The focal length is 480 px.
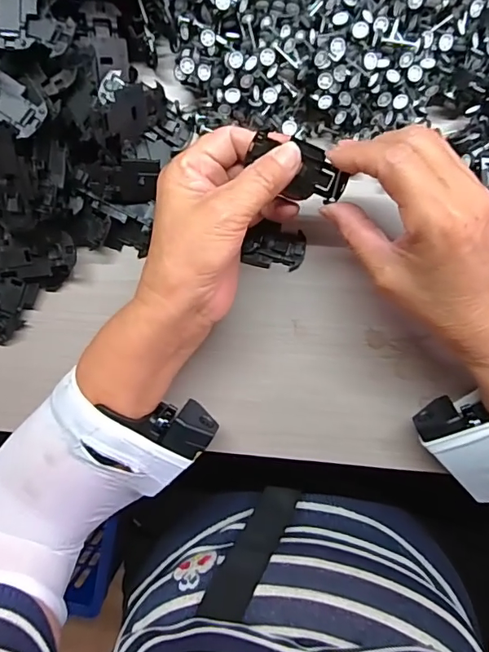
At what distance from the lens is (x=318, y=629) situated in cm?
34.2

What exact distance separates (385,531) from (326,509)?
0.187 feet

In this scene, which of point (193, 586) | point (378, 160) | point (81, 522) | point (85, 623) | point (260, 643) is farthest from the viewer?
point (85, 623)

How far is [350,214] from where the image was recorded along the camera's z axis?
28.2cm

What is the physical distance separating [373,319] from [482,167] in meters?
0.121

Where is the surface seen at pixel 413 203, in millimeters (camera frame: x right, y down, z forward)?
(83, -60, 234)

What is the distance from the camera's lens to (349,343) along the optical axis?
0.349 meters

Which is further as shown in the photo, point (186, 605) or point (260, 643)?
point (186, 605)

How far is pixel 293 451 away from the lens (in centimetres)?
35.8

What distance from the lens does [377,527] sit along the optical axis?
43.7 cm

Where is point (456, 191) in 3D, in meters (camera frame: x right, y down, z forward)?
(0.105, -0.067, 0.237)

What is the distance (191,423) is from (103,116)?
7.85 inches

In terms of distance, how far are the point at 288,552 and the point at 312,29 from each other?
38.3 centimetres

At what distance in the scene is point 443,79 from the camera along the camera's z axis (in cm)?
31.7

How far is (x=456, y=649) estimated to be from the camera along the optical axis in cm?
35.2

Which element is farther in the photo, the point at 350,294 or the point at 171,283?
the point at 350,294

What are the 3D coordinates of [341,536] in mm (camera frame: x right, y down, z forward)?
(85, 185, 419)

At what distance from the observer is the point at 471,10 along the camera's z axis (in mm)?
301

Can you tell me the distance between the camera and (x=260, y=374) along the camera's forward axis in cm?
35.6

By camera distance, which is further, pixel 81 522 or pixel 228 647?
pixel 81 522

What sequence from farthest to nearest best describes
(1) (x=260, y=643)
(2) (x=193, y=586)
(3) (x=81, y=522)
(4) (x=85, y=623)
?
(4) (x=85, y=623), (2) (x=193, y=586), (3) (x=81, y=522), (1) (x=260, y=643)

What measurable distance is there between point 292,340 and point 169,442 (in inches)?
4.50
